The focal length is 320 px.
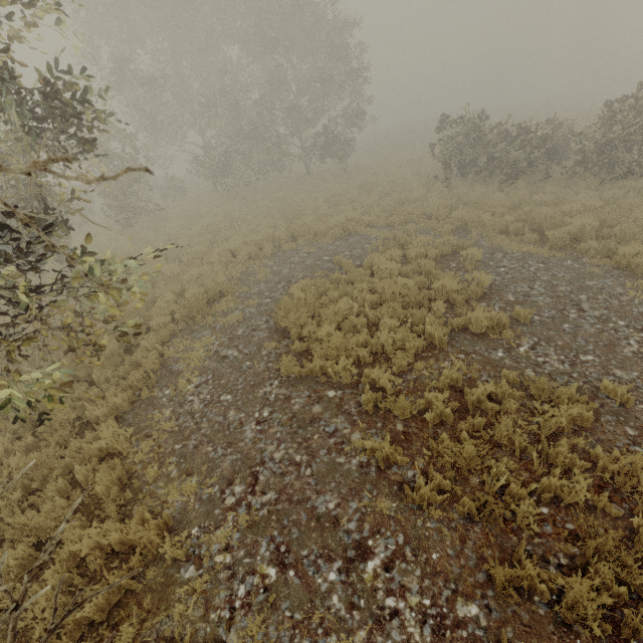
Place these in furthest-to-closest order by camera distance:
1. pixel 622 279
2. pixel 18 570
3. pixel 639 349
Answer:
pixel 622 279 → pixel 639 349 → pixel 18 570

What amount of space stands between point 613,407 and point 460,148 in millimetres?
16227

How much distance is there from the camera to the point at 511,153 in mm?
14906

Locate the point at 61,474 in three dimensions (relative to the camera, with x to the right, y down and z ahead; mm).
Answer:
(-4434, 2616, 5488)

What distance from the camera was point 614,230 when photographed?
970 cm

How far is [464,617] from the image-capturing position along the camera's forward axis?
334cm

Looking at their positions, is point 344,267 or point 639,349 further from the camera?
point 344,267

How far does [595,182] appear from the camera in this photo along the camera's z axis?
532 inches

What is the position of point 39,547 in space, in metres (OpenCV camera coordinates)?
(-4.04, 3.23, 4.61)

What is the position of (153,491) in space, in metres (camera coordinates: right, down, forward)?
(-2.66, 2.69, 5.07)

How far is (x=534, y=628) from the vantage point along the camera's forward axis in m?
3.20

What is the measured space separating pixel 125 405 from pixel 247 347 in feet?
9.29

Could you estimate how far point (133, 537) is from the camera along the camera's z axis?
4211 millimetres

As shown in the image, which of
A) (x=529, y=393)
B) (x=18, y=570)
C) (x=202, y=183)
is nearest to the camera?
(x=18, y=570)

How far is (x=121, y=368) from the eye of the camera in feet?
25.2

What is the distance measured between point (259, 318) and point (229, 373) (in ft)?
7.36

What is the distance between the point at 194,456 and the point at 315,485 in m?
2.23

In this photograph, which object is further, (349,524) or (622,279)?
(622,279)

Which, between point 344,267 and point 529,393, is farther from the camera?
point 344,267

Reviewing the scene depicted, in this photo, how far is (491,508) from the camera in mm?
3857
